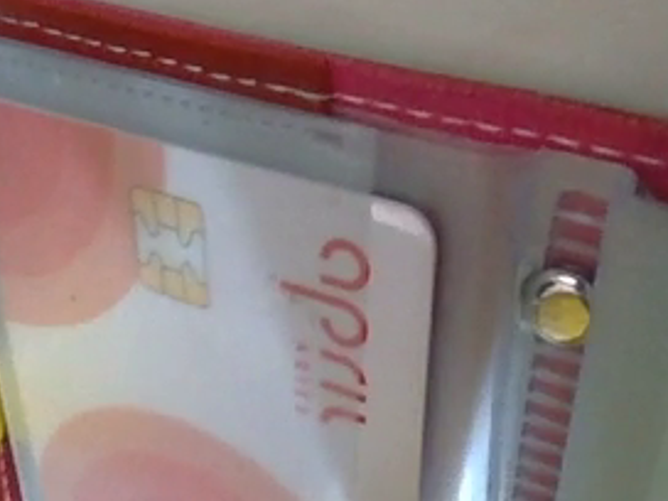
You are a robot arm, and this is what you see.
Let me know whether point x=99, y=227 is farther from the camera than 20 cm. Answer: No
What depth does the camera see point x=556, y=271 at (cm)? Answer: Approx. 7.7 cm
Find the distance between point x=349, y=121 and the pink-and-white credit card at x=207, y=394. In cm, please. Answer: Approx. 3.8 cm
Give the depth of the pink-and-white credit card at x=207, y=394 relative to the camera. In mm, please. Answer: Approx. 104 mm
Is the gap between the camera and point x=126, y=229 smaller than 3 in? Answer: No
